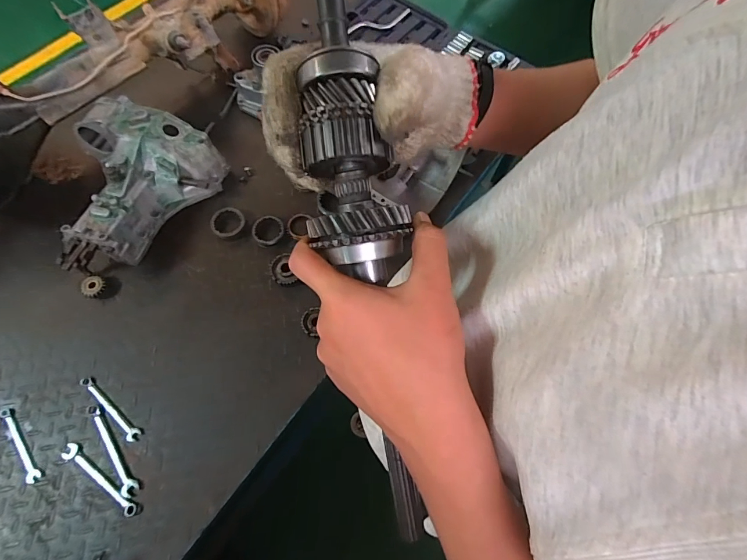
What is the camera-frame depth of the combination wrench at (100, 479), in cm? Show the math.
Opposite edges: (65, 446), (138, 513)
Actual size across the view ≈ 16.8 cm
Apparent size = √((138 - 65)² + (513 - 446)²) = 99 px
Focal length ≈ 370 px
Depth = focal length · actual size / apparent size = 370 · 16.8 / 99 = 62.8 cm
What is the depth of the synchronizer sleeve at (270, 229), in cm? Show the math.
Opposite edges: (251, 231), (285, 231)
Actual size across the view ≈ 7.4 cm
Apparent size = 285 - 251 = 34 px
Depth = focal length · actual size / apparent size = 370 · 7.4 / 34 = 80.5 cm
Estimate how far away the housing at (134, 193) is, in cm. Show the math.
Opposite edges: (124, 96), (124, 264)
Actual size across the view ≈ 34.2 cm
Apparent size = 264 - 96 = 168 px
Depth = focal length · actual size / apparent size = 370 · 34.2 / 168 = 75.3 cm
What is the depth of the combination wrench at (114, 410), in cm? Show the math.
Opposite edges: (82, 379), (138, 439)
Actual size across the view ≈ 15.0 cm
Apparent size = √((138 - 82)² + (439 - 379)²) = 82 px
Depth = focal length · actual size / apparent size = 370 · 15.0 / 82 = 67.7 cm
